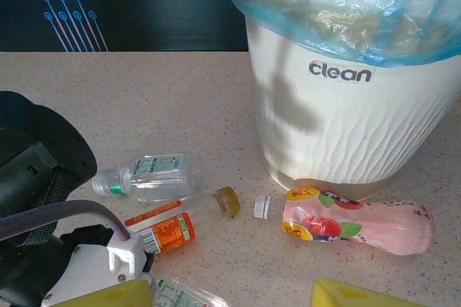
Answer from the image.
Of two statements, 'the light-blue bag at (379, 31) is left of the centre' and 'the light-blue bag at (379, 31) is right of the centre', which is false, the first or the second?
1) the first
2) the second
1
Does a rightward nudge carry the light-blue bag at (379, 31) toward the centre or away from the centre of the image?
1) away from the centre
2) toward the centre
1
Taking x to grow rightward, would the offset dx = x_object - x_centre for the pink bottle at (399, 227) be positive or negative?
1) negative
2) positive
2
